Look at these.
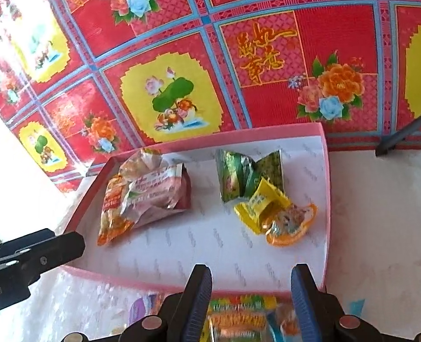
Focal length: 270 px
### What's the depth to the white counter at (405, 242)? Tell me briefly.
15.6 centimeters or so.

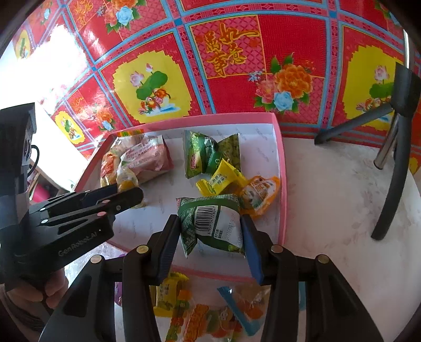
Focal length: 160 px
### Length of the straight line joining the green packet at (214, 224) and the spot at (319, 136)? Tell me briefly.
16.3 centimeters

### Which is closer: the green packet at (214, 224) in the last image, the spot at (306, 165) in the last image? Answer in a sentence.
The green packet at (214, 224) in the last image is closer to the camera.

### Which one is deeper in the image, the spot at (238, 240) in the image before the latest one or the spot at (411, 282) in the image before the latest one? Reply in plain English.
the spot at (238, 240) in the image before the latest one

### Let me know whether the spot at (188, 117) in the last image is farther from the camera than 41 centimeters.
No

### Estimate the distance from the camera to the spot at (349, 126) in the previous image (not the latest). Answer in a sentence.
That's 23.5 centimeters.

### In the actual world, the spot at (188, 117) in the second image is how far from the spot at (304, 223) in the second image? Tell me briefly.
Close to 18.4 centimeters.

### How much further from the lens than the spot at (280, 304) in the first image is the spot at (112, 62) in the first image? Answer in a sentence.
Depth difference is 12.1 centimeters.

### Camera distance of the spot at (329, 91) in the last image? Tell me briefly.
Roughly 12.0 centimeters.

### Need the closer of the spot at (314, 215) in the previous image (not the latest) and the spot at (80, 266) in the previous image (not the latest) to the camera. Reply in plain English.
Looks like the spot at (314, 215) in the previous image (not the latest).

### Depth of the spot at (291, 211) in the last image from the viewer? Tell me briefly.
13.3 centimeters from the camera.

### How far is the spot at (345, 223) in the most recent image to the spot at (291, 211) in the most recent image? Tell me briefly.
roughly 5.9 centimeters

